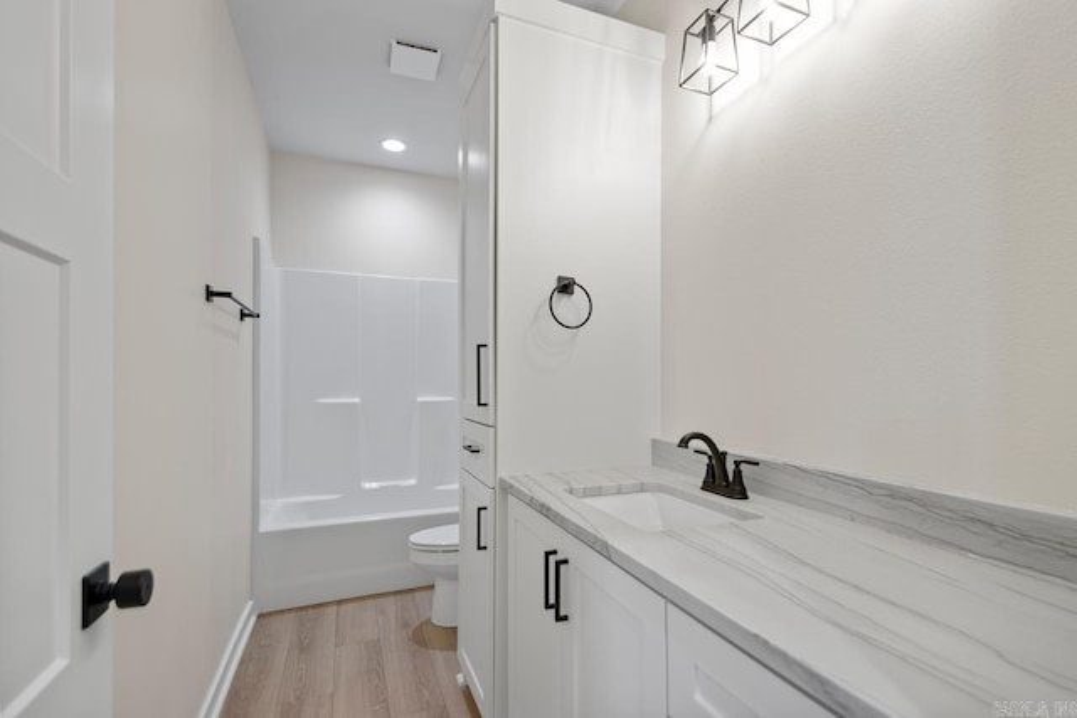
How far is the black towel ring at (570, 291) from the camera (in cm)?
157.6
